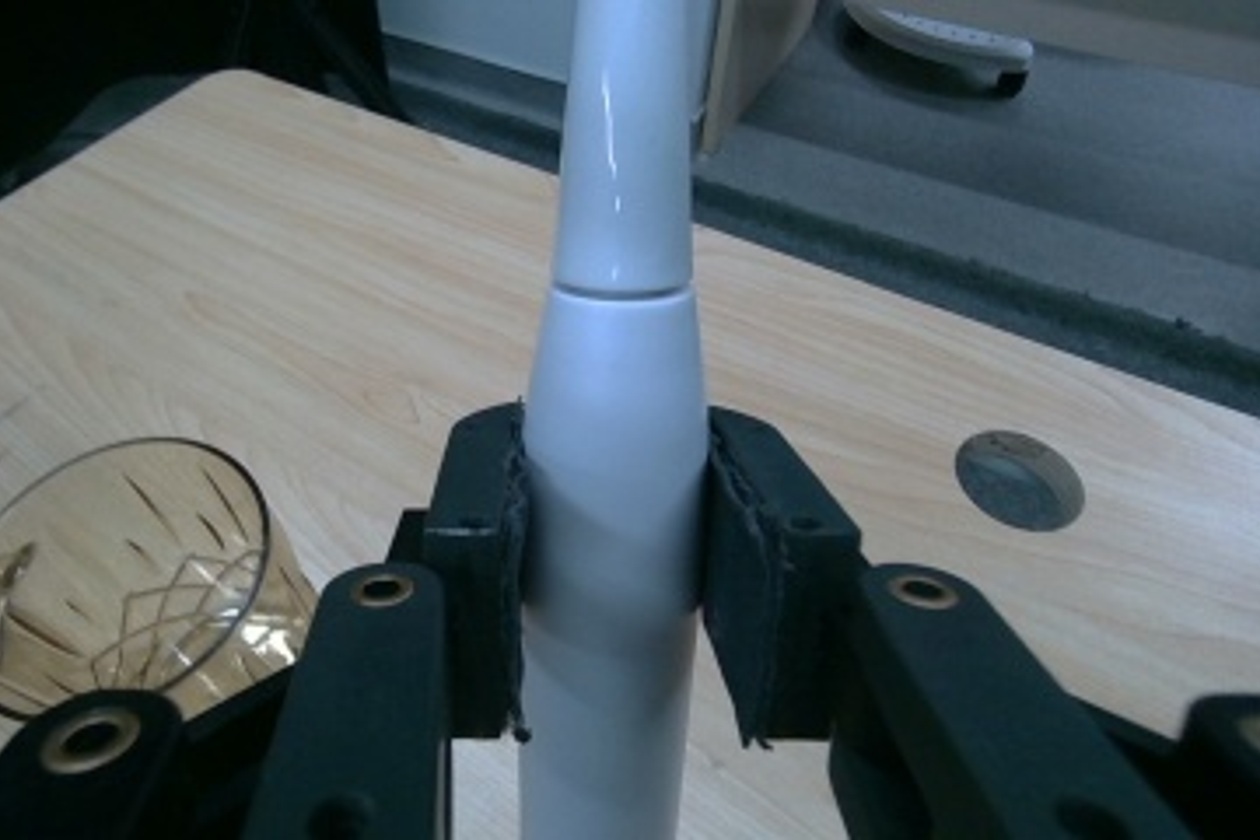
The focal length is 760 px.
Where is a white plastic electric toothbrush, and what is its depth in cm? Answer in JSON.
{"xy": [617, 351], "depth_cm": 8.0}
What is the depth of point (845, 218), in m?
1.29
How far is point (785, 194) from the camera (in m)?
1.33
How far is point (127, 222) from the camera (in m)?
0.43
